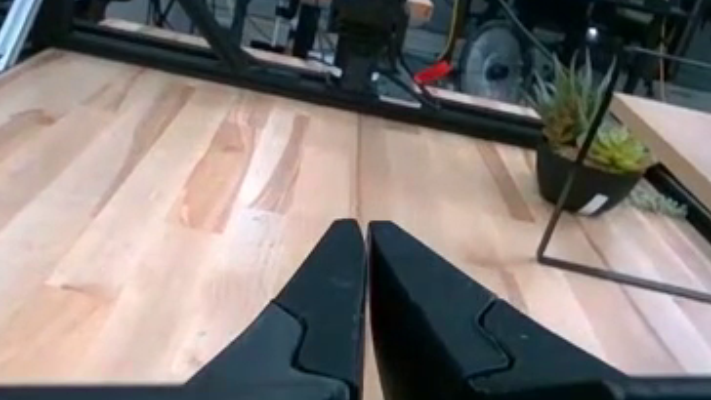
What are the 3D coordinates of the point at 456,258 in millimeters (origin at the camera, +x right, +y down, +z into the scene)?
(76, 44, 500)

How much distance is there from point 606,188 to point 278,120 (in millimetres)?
330

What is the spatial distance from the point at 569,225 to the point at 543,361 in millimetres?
563

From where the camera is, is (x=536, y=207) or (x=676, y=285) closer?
(x=676, y=285)

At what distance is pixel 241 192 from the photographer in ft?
1.677

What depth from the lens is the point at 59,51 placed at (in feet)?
2.324

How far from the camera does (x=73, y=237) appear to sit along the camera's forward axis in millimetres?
405

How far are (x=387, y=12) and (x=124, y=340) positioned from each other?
48.6cm

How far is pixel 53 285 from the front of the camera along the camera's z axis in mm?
360

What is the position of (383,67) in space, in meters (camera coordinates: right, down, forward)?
(0.033, -0.160, 0.756)

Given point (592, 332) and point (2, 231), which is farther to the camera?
point (592, 332)

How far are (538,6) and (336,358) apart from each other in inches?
177.79

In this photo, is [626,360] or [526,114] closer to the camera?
[626,360]

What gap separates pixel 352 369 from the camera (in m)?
0.062

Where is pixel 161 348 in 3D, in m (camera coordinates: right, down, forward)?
(-0.104, 0.079, 0.340)

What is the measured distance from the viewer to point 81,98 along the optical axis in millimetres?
604

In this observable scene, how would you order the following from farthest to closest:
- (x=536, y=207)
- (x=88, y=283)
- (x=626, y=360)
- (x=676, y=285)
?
(x=536, y=207) → (x=676, y=285) → (x=626, y=360) → (x=88, y=283)

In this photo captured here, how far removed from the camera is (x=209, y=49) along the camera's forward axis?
0.749 metres

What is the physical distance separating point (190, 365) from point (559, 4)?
439.0 centimetres

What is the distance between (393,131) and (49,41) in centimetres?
41.2

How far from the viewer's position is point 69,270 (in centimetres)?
37.5

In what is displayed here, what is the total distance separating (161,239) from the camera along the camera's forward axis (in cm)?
42.7

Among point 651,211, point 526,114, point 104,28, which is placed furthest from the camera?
point 526,114
